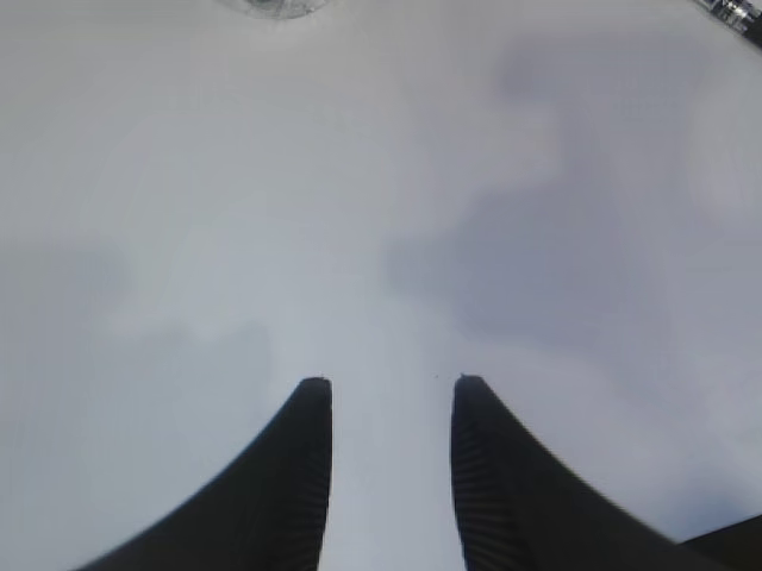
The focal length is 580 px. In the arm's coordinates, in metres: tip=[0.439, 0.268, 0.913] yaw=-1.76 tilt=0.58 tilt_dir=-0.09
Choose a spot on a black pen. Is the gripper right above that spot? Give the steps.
Black pen: pixel (744, 26)
Spot straight below the gripper: (407, 405)
Error right in the image ~ 0.155 m
Error up in the image ~ 0.171 m
Image right, in the arm's axes = (cos(yaw), sin(yaw)) = (cos(-1.76), sin(-1.76)) = (-0.188, -0.982)
Image up, in the arm's axes = (-sin(yaw), cos(yaw)) = (0.982, -0.188)
Move = error right * image right + error up * image up = 0.155 * (-0.188, -0.982) + 0.171 * (0.982, -0.188) = (0.139, -0.184) m
Target = tip + move = (0.439, 0.268) + (0.139, -0.184) = (0.578, 0.084) m
Distance to move = sqrt(0.139**2 + (-0.184)**2) = 0.231 m
Lined up (within 0.02 m)? 0.231 >= 0.02, so no
